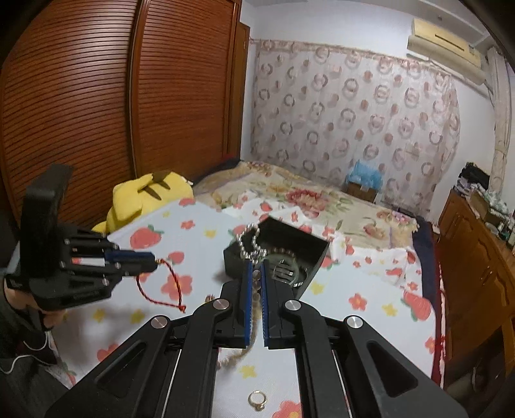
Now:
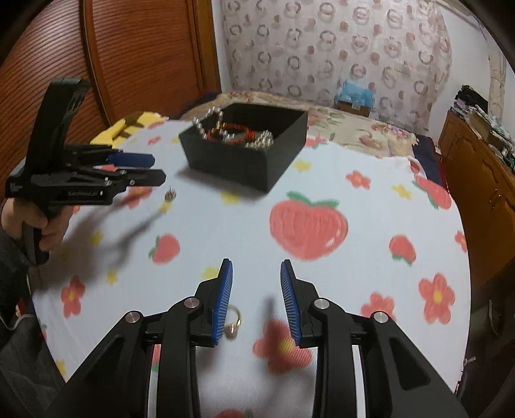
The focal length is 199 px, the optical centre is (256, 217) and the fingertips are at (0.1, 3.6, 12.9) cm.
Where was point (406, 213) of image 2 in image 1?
[388, 328]
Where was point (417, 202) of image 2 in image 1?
[401, 317]
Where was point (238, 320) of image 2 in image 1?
[264, 401]
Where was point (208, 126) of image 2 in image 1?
[246, 243]
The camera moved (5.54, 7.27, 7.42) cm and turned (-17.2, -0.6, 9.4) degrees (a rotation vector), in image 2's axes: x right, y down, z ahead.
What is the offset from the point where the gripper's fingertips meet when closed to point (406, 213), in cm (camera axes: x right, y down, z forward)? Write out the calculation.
Same point in image 1: (388, 328)
Lens distortion: too large to triangulate
Depth by eye ≈ 18.8 cm
Right of the camera ≈ 18.0 cm
Down from the camera ≈ -0.4 cm
Offset = (right, down, depth) - fingertips = (18.0, -0.4, 18.8) - (0.1, 3.6, 12.9) = (17.9, -4.0, 5.9) cm
If I closed now, would that point be between the fingertips? no
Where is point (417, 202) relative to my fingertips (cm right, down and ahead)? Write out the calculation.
Same point in image 1: (401, 317)
Lens distortion: too large to triangulate
Depth by eye ≈ 19.7 cm
Right of the camera ≈ 21.3 cm
Down from the camera ≈ -2.0 cm
Offset = (right, down, depth) - fingertips = (21.3, -2.0, 19.7) - (0.1, 3.6, 12.9) = (21.2, -5.6, 6.8) cm
If I closed now, would that point be between the fingertips? no
